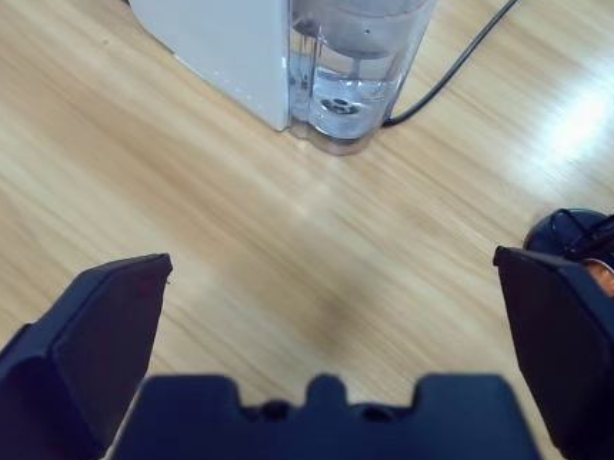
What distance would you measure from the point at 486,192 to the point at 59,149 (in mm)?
368

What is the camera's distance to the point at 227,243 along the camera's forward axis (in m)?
0.348

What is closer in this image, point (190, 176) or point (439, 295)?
point (439, 295)

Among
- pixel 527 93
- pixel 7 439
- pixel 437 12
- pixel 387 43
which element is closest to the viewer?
pixel 7 439

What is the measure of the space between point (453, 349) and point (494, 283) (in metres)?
0.069

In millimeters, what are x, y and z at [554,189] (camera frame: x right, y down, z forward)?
(226, -37, 384)

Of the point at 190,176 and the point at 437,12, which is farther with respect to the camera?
the point at 437,12

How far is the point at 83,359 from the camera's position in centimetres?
8.4

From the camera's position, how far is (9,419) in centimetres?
7.0

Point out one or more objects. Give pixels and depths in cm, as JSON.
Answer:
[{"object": "worktop", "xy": [32, 119], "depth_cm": 38.2}]

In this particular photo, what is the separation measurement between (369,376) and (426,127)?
0.233 meters

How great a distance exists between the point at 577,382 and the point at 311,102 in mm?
297

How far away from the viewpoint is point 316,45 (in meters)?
0.288

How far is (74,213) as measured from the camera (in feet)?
1.151

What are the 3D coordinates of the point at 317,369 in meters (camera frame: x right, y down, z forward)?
(0.008, 0.105, 0.312)

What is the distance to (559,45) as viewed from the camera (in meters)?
0.450

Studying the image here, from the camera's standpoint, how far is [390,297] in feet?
1.105

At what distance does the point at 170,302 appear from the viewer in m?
0.327
